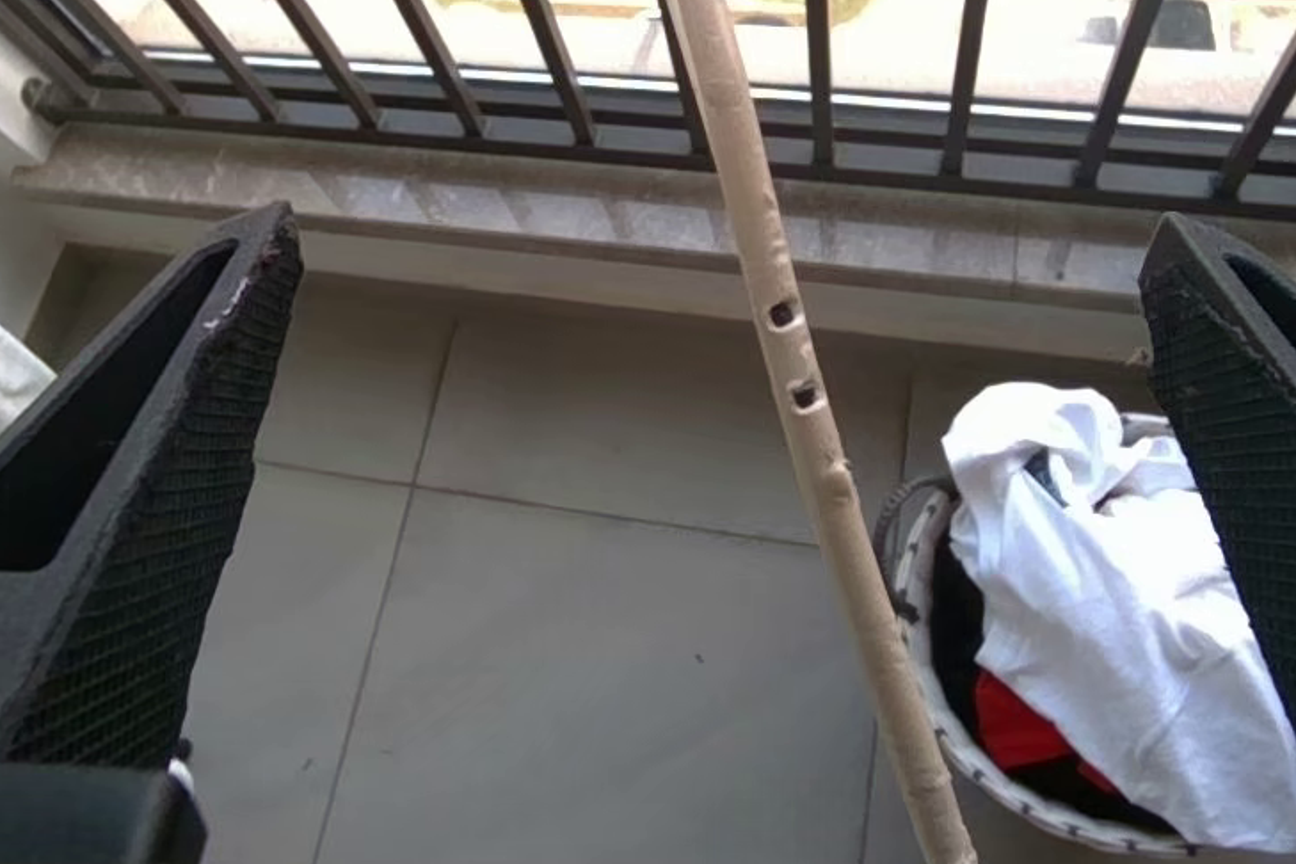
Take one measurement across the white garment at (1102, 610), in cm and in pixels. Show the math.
True span: about 38.3 cm
Edges: (1013, 382), (1192, 841)
Span in pixels = sqrt((1192 - 1013)^2 + (841 - 382)^2) = 493 px
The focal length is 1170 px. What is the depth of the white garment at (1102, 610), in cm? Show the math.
Distance = focal length * true span / span in pixels = 1170 * 38.3 / 493 = 90.9 cm
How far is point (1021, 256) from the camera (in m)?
1.195
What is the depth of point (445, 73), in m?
1.208
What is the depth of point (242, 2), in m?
1.248
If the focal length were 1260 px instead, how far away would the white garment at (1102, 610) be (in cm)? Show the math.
Distance = focal length * true span / span in pixels = 1260 * 38.3 / 493 = 97.9 cm
